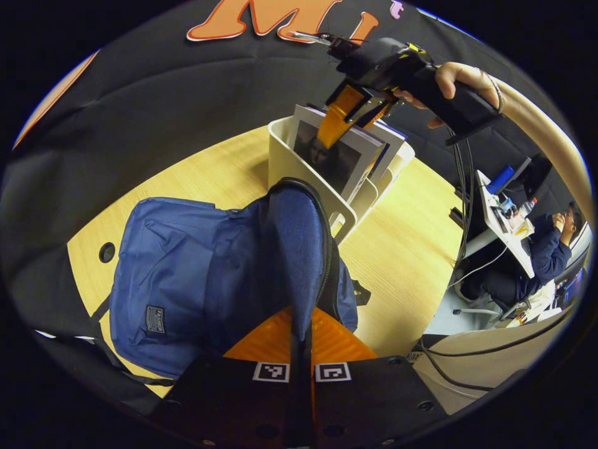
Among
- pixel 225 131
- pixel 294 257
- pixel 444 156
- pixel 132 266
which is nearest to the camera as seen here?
pixel 294 257

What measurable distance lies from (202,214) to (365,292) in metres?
0.34

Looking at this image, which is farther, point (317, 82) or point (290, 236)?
point (317, 82)

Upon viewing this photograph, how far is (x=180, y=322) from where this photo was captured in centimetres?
21.1

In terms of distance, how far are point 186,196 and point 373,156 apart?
1.368 feet

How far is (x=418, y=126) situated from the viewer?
908 millimetres

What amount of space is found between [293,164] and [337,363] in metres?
0.32

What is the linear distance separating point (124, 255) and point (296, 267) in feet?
0.96

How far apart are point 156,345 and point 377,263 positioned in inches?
17.69

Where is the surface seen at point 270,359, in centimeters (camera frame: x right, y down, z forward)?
(-1.3, 7.1, 7.2)

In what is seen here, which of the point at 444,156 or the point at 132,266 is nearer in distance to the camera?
the point at 132,266

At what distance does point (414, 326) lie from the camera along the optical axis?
336 mm

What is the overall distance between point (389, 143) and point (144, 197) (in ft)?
1.86

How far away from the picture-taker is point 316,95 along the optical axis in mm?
565

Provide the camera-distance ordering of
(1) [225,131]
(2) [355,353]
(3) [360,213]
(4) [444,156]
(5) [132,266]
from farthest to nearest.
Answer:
(4) [444,156] → (1) [225,131] → (3) [360,213] → (5) [132,266] → (2) [355,353]

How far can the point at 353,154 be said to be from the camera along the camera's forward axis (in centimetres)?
27.2

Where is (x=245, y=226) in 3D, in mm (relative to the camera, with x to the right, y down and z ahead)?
(-87, 4, 315)

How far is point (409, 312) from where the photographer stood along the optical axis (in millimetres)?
355

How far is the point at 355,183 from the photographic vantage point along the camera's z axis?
30.2 centimetres

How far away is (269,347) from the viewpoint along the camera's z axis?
8.3 centimetres

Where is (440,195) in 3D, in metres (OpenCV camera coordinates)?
(0.516, -0.122, 0.591)

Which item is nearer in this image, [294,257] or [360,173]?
[294,257]

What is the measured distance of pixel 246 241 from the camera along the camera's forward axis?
11.66 inches
